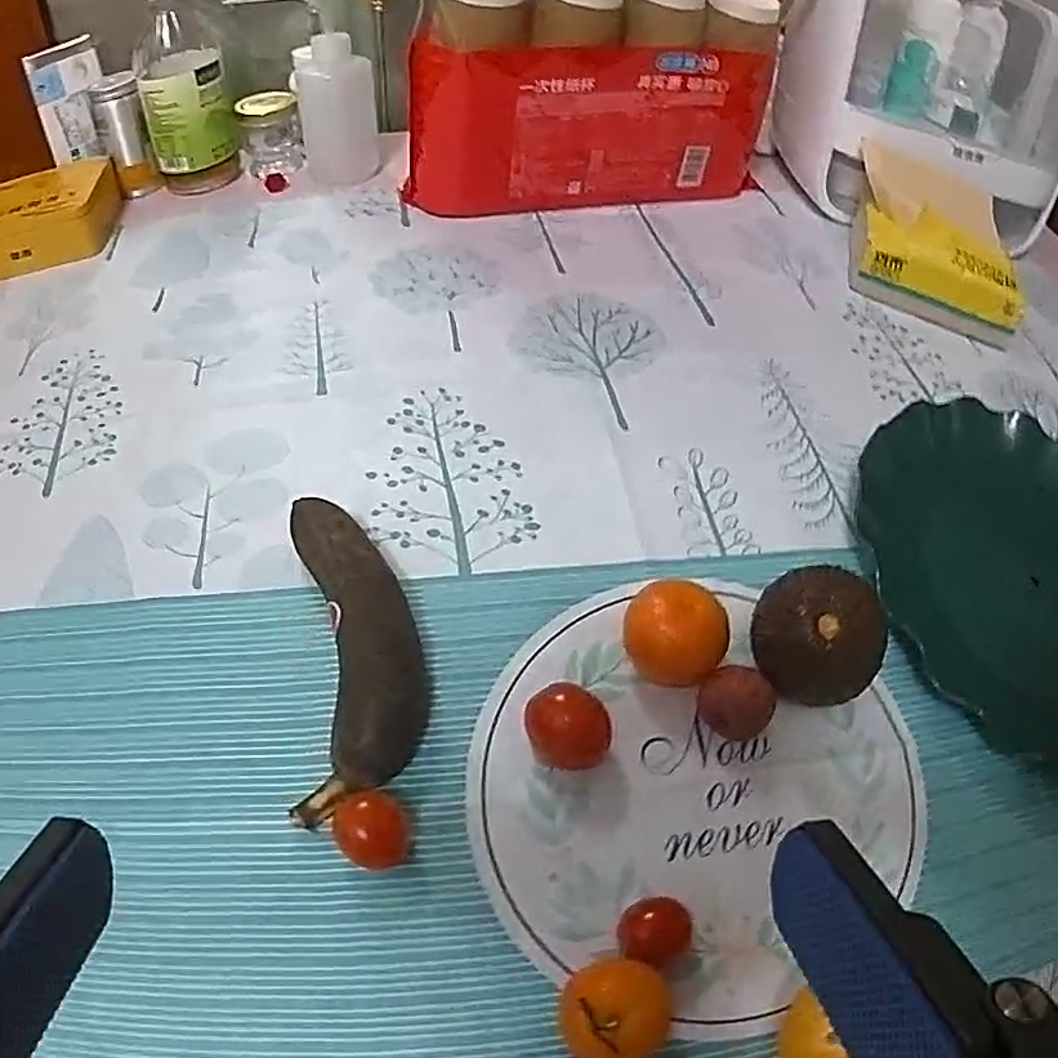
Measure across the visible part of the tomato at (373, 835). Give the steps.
Physical size ≈ 3.0 cm
Edge pixels: (359, 793), (384, 869)
Apparent size = √((384 − 359)² + (869 − 793)²) = 80 px
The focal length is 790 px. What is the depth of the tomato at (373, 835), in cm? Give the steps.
Distance = focal length × physical size / apparent size = 790 × 3.0 / 80 = 29.6 cm
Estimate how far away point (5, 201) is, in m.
0.53
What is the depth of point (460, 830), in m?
0.30
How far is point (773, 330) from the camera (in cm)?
46.1
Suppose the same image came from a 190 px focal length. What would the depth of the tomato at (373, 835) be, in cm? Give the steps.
Distance = focal length × physical size / apparent size = 190 × 3.0 / 80 = 7.1 cm
